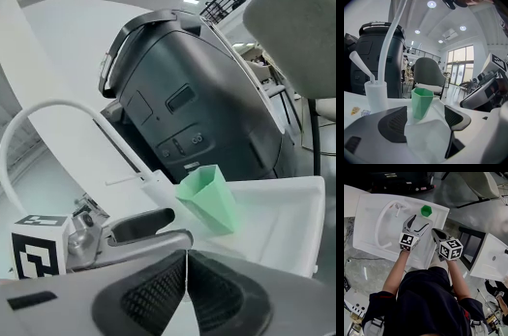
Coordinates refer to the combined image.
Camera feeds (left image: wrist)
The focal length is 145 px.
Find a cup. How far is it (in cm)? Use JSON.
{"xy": [209, 198], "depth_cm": 16.8}
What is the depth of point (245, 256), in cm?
16.1
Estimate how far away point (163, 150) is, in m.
0.728
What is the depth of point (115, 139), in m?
0.232
